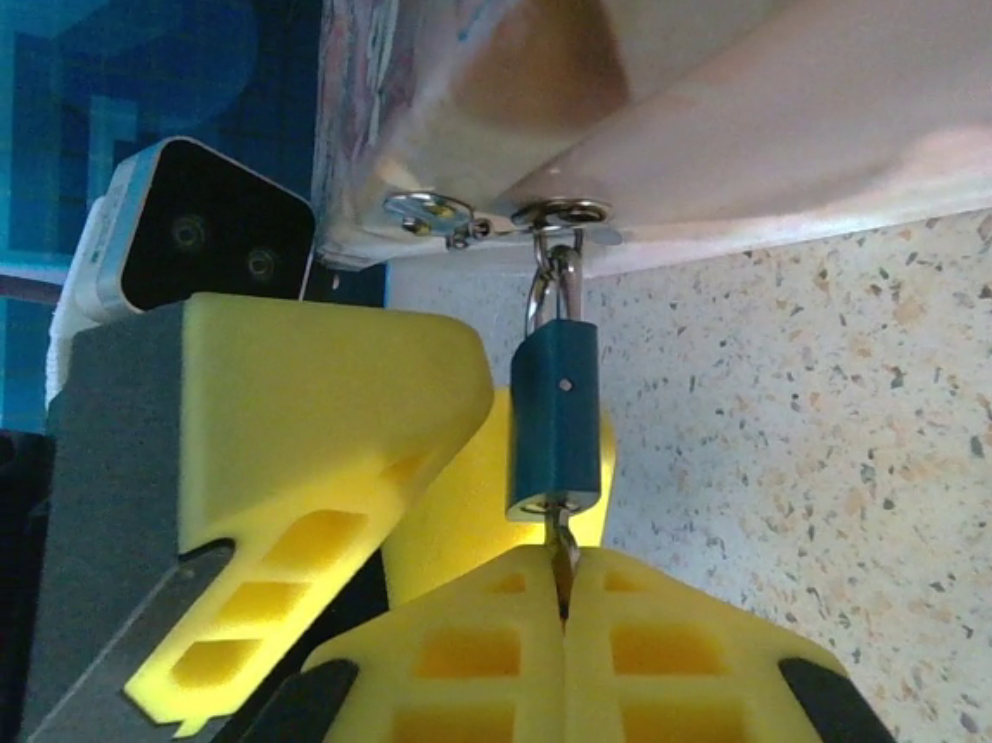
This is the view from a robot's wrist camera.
the bluish padlock how wide
Tell me briefly.
Answer:
1.3 centimetres
length the bluish padlock please
Tell me briefly.
Answer:
Estimated 3.8 centimetres.
How far away does the bluish padlock sit from the point where this was shot? Tell me briefly.
Answer:
About 9.4 centimetres.
